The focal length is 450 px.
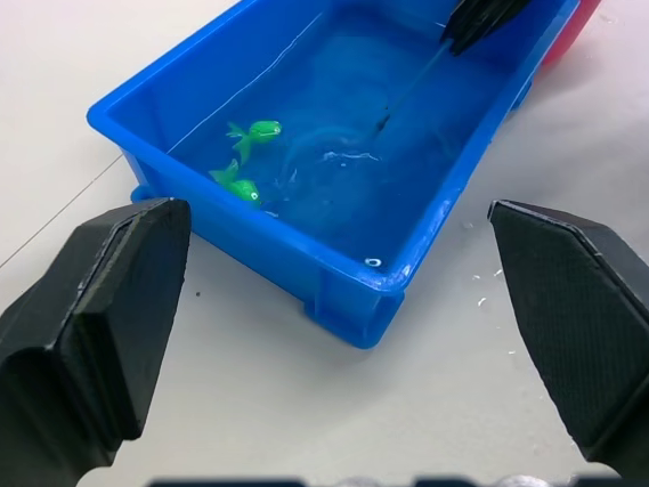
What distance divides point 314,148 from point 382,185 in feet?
0.17

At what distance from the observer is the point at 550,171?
0.32 metres

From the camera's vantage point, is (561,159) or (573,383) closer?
(573,383)

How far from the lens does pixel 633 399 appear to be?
6.2 cm

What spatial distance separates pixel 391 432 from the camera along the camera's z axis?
0.732 feet

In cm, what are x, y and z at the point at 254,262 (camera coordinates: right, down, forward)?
(-3.7, 1.0, 23.8)

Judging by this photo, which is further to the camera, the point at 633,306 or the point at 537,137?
the point at 537,137

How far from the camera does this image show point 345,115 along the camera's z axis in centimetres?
31.5

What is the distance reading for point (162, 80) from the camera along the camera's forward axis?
0.805 ft

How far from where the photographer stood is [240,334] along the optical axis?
248 millimetres

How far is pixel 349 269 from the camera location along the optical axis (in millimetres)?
185

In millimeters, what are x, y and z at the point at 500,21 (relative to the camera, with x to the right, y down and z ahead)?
(103, -131, 261)

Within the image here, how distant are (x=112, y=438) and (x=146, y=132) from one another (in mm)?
223

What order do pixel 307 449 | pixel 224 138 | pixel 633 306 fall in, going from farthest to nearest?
pixel 224 138 → pixel 307 449 → pixel 633 306

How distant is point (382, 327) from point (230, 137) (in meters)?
0.16

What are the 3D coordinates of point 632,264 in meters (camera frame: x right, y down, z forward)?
(0.046, 0.003, 0.068)

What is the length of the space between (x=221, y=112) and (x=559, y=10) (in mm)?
237

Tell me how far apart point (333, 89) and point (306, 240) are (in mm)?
178

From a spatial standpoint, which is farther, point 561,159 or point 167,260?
point 561,159

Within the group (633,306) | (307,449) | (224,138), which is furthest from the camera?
(224,138)

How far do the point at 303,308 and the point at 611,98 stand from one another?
31.5 cm

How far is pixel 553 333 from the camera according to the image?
7.7 cm

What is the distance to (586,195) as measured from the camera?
0.31m
